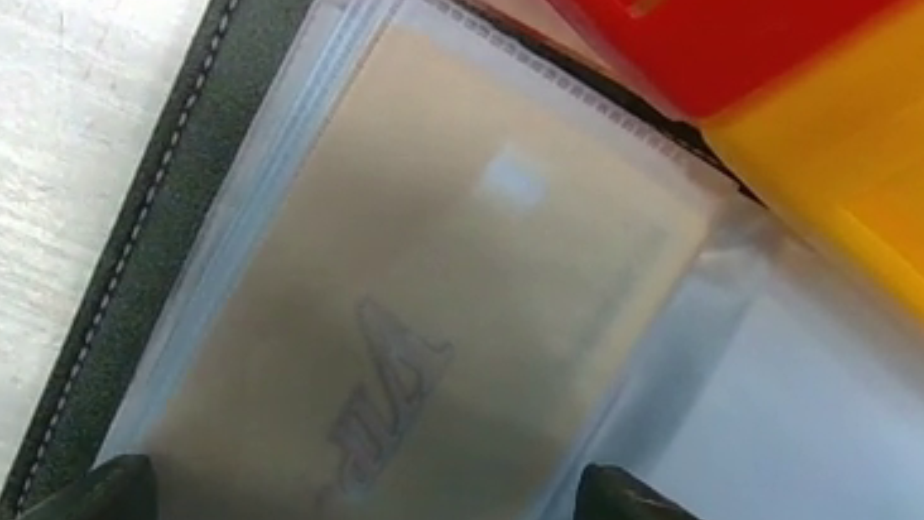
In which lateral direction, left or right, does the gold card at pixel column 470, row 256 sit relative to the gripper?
I'm going with right.
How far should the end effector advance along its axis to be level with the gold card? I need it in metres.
0.023 meters in the pointing direction.
